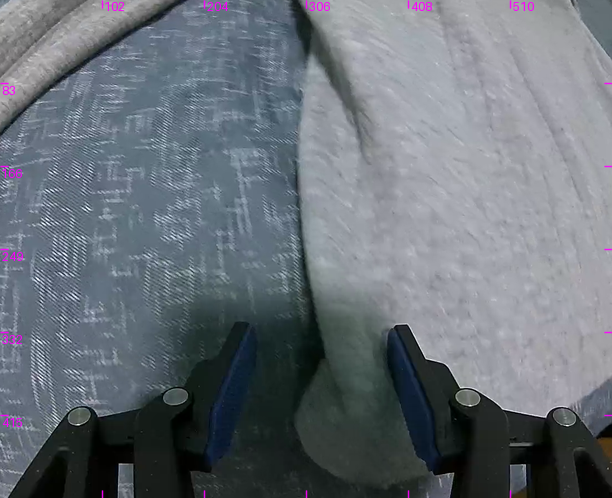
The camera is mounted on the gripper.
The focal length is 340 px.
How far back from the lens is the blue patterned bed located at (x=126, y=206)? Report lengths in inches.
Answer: About 5.2 inches.
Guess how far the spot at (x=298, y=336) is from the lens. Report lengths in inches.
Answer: About 5.3 inches.
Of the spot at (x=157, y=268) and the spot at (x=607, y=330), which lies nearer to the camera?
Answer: The spot at (x=157, y=268).
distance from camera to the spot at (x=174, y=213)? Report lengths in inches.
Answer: About 5.4 inches.
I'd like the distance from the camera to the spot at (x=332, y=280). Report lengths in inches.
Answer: About 5.1 inches.
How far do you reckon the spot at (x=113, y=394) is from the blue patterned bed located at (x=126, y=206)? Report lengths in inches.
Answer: About 3.1 inches.
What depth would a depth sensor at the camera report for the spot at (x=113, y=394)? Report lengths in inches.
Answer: About 4.4 inches.
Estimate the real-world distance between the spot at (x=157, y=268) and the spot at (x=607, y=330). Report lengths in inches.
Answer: About 10.4 inches.
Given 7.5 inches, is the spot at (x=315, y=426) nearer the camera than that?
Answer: Yes.
